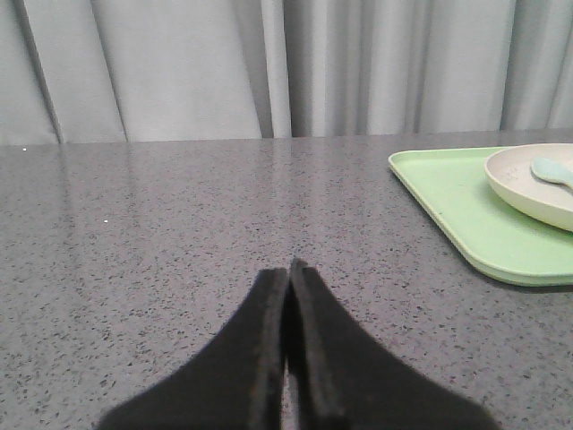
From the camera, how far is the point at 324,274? 29.5 centimeters
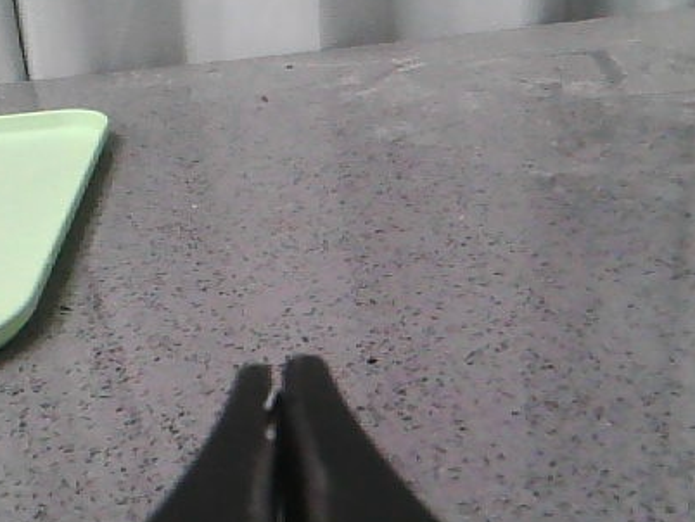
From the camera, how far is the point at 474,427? 25.5 centimeters
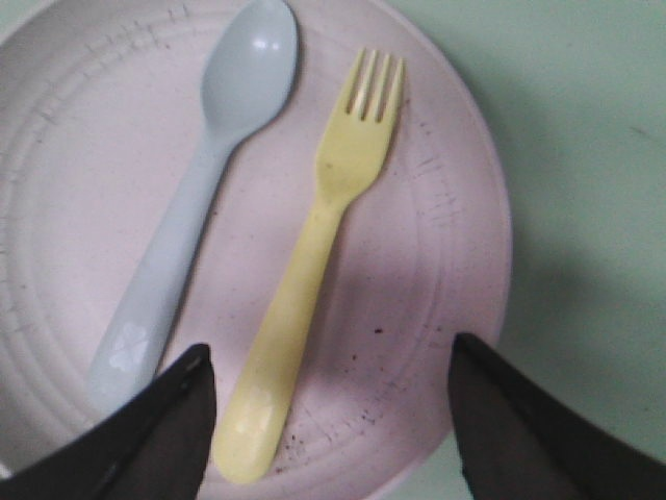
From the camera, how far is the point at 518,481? 7.9 centimeters
